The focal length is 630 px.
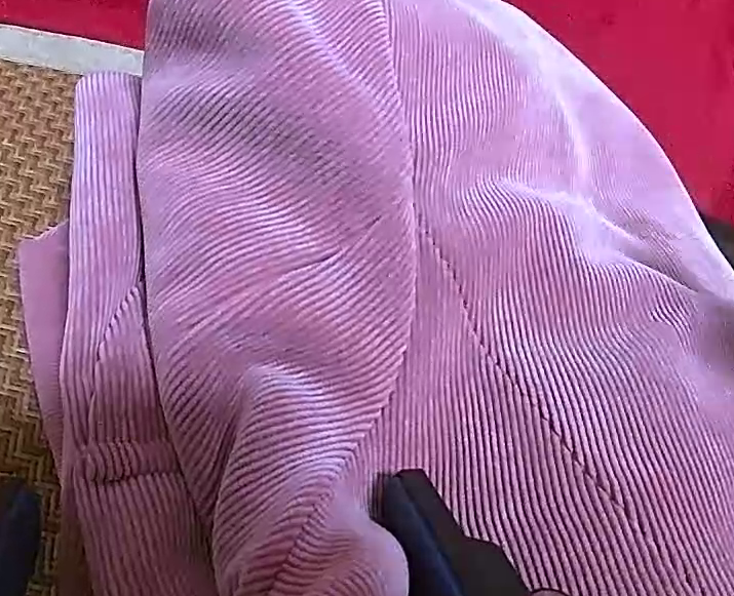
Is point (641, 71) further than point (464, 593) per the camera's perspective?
Yes

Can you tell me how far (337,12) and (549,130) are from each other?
0.065 m

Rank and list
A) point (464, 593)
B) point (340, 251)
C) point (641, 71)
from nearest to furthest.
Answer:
point (464, 593)
point (340, 251)
point (641, 71)

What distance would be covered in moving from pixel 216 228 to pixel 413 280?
4.3 centimetres

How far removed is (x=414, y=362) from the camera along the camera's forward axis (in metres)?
0.125

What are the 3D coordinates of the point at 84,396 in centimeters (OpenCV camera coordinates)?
(-5.9, 2.1, 12.3)

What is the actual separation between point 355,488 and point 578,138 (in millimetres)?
118

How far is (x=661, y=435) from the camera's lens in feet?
0.391

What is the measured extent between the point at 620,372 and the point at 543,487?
0.032 m

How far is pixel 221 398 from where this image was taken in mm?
112

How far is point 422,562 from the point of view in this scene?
0.093 meters

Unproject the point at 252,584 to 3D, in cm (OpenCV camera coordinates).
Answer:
(-1.6, 4.4, 9.0)

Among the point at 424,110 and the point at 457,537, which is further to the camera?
the point at 424,110

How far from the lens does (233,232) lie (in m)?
0.131

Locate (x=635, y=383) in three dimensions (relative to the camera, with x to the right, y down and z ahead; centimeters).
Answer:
(5.8, 1.7, 12.7)

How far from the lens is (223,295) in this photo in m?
0.123

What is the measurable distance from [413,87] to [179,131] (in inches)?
2.36

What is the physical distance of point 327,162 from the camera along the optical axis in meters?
0.138

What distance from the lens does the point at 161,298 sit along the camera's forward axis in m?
0.126

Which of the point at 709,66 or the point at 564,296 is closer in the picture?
the point at 564,296

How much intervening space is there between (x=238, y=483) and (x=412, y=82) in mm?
108

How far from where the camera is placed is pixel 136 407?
0.122m

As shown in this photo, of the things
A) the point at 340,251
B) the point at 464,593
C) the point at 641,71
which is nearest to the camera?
the point at 464,593
